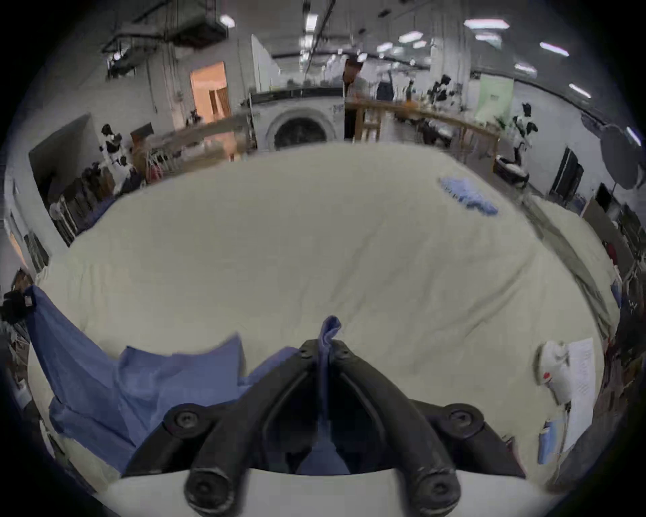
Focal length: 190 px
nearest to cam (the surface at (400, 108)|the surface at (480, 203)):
surface at (480, 203)
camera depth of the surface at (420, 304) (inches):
9.0
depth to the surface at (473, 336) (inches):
7.4
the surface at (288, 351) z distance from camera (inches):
7.7
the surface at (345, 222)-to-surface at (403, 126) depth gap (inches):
158.7
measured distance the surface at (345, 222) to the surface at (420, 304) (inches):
7.4
